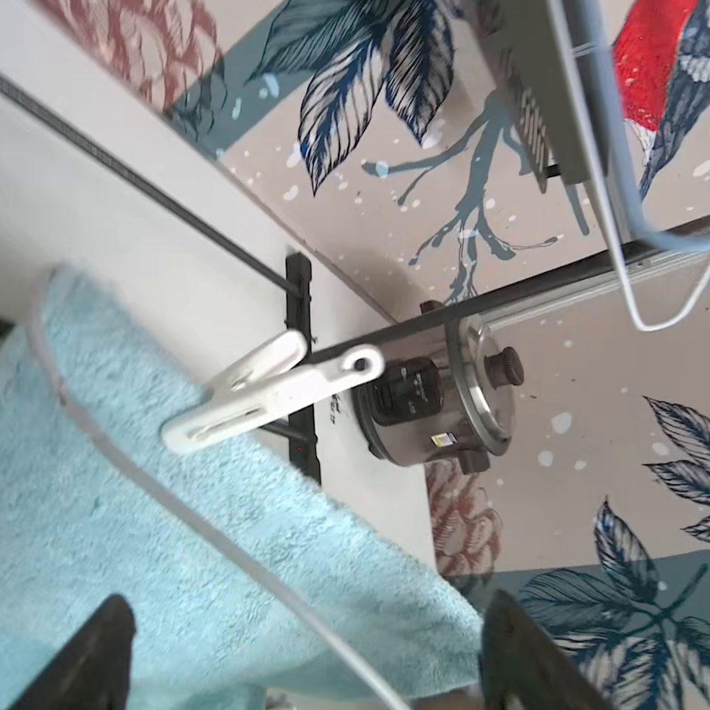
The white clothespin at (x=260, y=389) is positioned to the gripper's left.
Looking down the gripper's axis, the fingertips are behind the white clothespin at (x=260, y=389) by 2.8in.
